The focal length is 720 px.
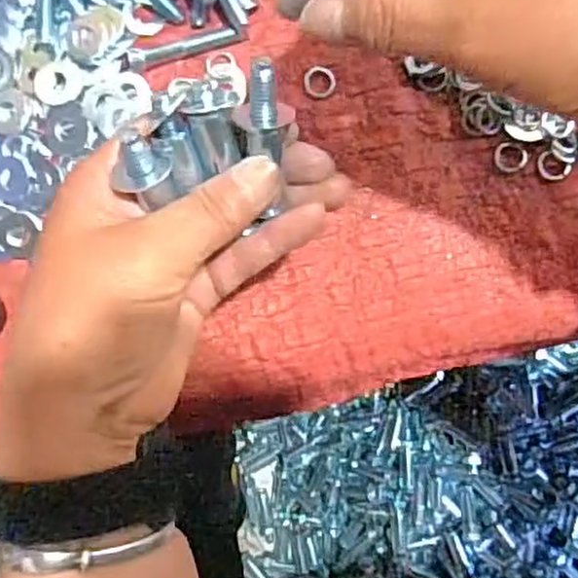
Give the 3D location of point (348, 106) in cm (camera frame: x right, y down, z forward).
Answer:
(2.8, -8.4, 33.5)

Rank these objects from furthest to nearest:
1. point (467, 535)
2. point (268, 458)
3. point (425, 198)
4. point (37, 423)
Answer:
1. point (268, 458)
2. point (467, 535)
3. point (425, 198)
4. point (37, 423)

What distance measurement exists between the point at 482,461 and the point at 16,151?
497 millimetres

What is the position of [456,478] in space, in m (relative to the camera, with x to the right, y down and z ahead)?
(0.156, 0.176, 0.671)

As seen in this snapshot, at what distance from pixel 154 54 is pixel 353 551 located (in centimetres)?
54.7

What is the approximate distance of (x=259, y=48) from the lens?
34.3cm

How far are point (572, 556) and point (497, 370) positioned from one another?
18.5cm

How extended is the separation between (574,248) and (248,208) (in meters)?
0.161

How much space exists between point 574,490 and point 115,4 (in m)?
0.558

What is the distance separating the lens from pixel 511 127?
0.329 m

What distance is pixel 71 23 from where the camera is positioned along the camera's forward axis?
1.140 ft

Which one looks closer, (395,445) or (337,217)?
(337,217)

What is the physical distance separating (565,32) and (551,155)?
13.3cm

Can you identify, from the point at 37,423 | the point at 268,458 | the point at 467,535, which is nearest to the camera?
the point at 37,423

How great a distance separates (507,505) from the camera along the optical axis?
0.662 metres

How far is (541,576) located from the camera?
0.669 m

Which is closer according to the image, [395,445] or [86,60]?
[86,60]

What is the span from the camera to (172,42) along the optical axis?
0.349 m

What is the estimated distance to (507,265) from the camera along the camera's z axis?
1.075 ft

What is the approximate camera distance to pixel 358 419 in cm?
72.4

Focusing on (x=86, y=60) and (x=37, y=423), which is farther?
(x=86, y=60)

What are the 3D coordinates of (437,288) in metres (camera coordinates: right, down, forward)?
(0.067, 0.000, 0.327)

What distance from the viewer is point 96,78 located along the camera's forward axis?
1.136ft
